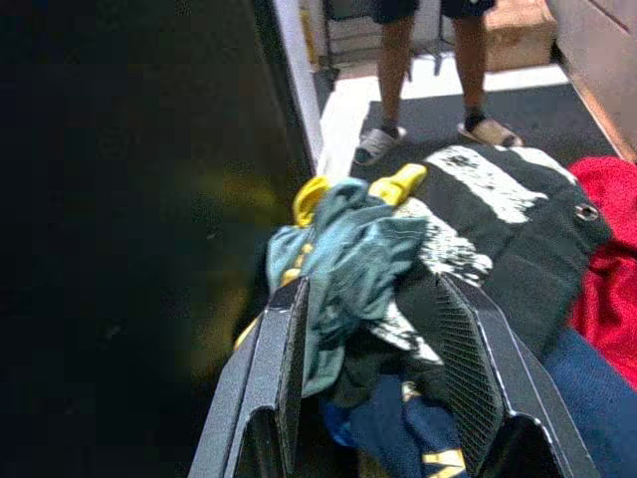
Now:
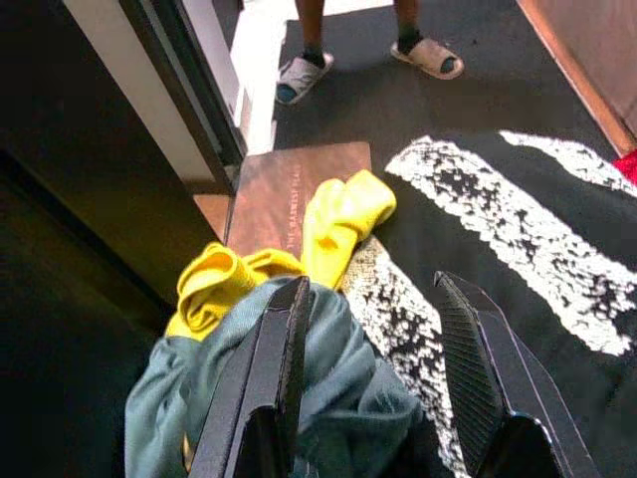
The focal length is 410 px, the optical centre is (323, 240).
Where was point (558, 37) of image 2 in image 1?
[614, 126]
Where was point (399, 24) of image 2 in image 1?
[467, 109]
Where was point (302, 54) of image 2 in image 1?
[380, 126]
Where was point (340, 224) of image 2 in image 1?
[388, 185]
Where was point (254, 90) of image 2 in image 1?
[335, 152]
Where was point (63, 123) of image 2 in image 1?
[253, 108]
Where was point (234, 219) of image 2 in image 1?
hidden
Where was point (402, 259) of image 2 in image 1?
[421, 198]
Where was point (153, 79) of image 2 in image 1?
hidden
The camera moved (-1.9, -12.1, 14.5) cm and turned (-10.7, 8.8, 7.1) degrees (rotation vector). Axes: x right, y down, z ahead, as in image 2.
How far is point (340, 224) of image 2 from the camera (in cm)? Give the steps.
Match in image 1: (388, 185)
Lens distortion: small
With the camera's turn undone = (388, 185) rotated by (10.7, -8.8, -7.1) degrees = (314, 101)
Shift in y = 101 - 224 = -123 px
Pixels from centre = 101 - 240 = -139 px
Depth = (focal length · move down - pixels from centre · move ahead) / shift = (410 · (-12.1) - (-139) · 14.5) / (-123) = (-4961 - (-2015.5)) / (-123) = -2945.5 / (-123) = 23.9 cm
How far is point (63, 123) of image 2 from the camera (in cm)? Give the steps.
Match in image 1: (253, 108)
Lens distortion: small
With the camera's turn undone = (253, 108) rotated by (10.7, -8.8, -7.1) degrees = (154, 24)
Shift in y = 24 - 123 = -99 px
Pixels from centre = 24 - 240 = -216 px
Depth = (focal length · move down - pixels from centre · move ahead) / shift = (410 · (-12.1) - (-216) · 14.5) / (-99) = (-4961 - (-3132)) / (-99) = -1829 / (-99) = 18.5 cm
